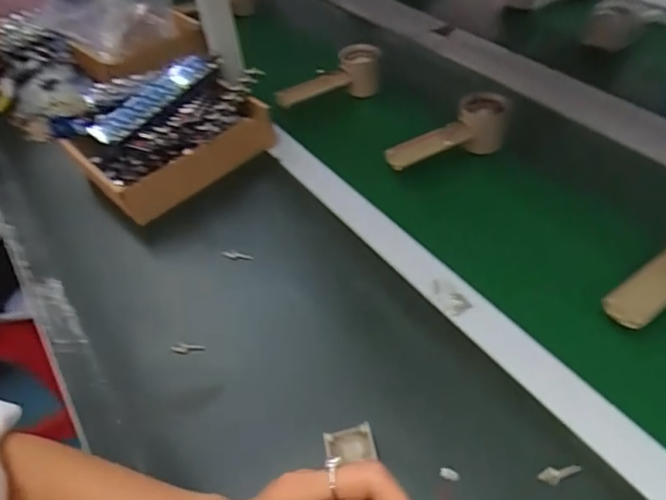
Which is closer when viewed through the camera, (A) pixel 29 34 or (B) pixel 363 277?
(B) pixel 363 277

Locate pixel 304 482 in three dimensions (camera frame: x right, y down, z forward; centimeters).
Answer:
(-1.4, 11.9, 26.0)

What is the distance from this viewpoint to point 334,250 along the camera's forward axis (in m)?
0.500

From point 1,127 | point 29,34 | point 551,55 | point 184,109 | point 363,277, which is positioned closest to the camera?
point 363,277

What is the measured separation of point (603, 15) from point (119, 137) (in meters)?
0.707

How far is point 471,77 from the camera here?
2.372 feet

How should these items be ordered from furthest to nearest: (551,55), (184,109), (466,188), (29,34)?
1. (551,55)
2. (29,34)
3. (466,188)
4. (184,109)

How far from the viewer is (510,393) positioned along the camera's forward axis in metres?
0.412

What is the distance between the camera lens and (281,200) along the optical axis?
0.574 metres

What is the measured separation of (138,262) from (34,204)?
17.2cm

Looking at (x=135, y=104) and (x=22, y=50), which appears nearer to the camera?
(x=135, y=104)

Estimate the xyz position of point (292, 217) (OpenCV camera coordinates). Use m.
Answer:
(-0.043, -0.035, 0.546)

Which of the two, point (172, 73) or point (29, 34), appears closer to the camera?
point (172, 73)

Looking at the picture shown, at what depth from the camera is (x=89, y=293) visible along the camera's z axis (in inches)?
21.45

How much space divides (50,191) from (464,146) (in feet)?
1.670

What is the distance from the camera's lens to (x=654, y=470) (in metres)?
0.355

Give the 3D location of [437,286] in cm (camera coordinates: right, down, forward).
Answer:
(10.1, 3.5, 47.7)

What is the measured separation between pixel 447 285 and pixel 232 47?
0.482 m

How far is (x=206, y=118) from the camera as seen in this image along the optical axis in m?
0.583

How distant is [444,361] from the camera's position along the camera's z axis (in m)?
0.436

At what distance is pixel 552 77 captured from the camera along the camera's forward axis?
80.9 centimetres

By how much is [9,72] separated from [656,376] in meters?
1.057

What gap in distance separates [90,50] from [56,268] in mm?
399
